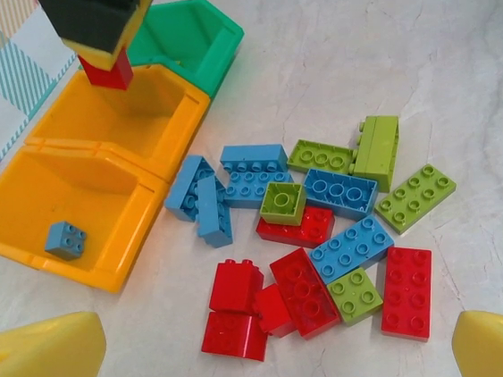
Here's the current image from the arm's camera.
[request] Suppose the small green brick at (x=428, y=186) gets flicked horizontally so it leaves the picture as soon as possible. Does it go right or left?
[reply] right
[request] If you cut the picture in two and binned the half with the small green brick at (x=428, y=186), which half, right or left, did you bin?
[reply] right
